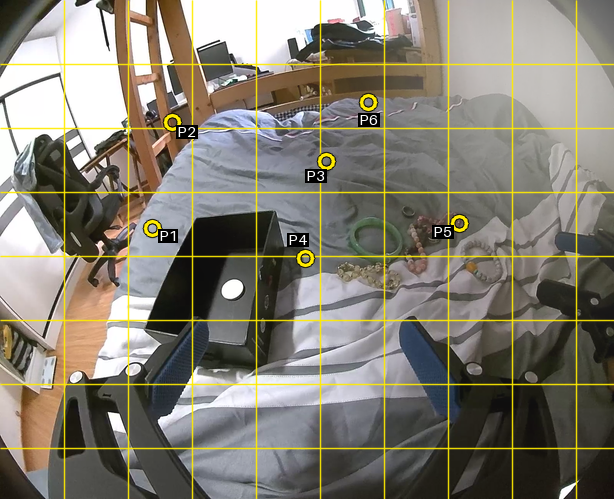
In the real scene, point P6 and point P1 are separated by 0.735 meters, point to point.
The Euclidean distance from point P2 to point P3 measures 0.762 meters.
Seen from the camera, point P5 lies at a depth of 0.300 meters.
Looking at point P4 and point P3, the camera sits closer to point P4.
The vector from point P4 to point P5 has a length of 0.239 meters.
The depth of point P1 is 0.354 meters.
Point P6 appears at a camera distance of 0.654 meters.
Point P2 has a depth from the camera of 0.749 meters.
